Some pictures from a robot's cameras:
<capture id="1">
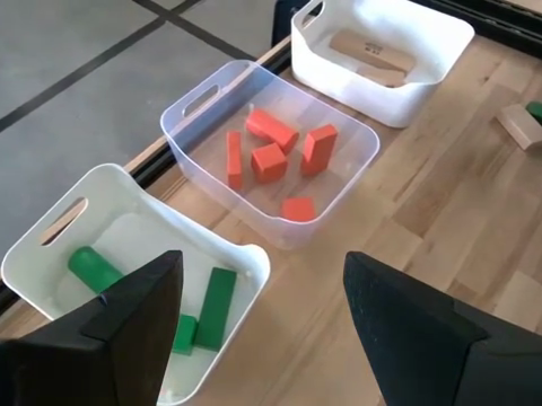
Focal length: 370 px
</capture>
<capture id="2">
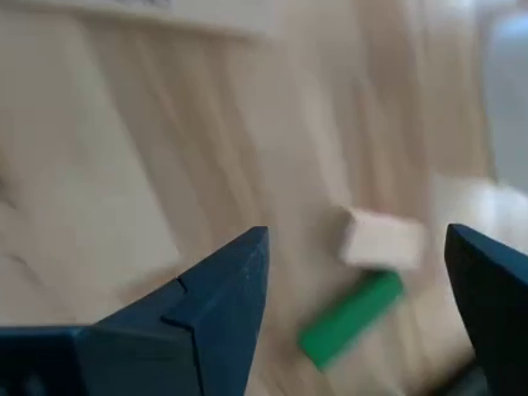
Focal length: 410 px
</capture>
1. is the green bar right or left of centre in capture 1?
left
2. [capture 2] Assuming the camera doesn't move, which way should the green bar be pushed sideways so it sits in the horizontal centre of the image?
left
